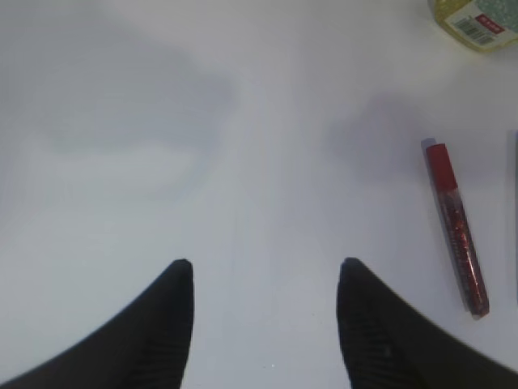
the bottle at x=484, y=24 forward separation from the jaw tips along the gripper's axis: 17 cm.
the bottle at x=484, y=24 left/right from fingers: Right: 14 cm.
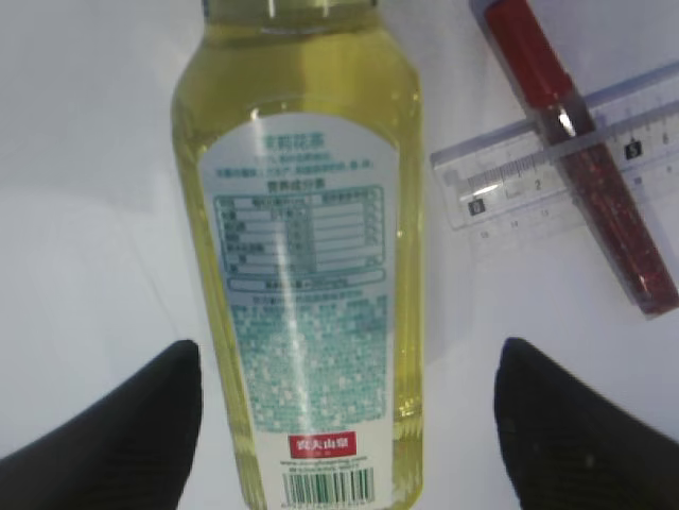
the red glue pen at x=590, y=172 forward separation from the jaw tips along the gripper's axis: 6 cm.
the red glue pen at x=590, y=172 left/right from fingers: Right: 8 cm.
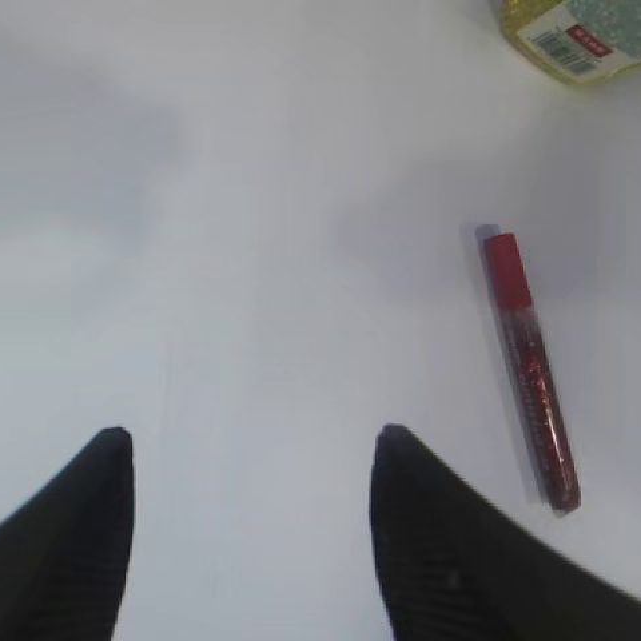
the bottle at x=584, y=40 forward separation from the jaw tips along the gripper's axis: 18 cm.
the red glitter glue tube at x=528, y=357 left/right from fingers: Right: 12 cm.
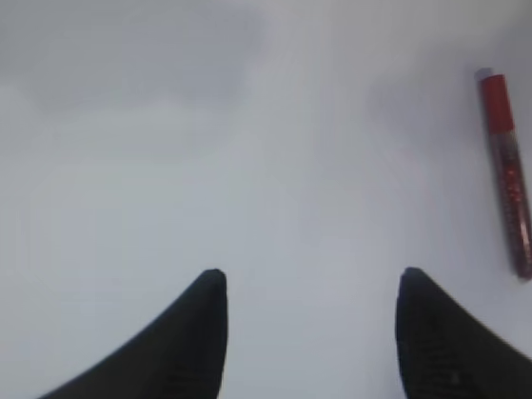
the red glitter glue tube at x=493, y=88 forward separation from the jaw tips along the gripper's axis: 17 cm.
the red glitter glue tube at x=493, y=88 left/right from fingers: Right: 10 cm.
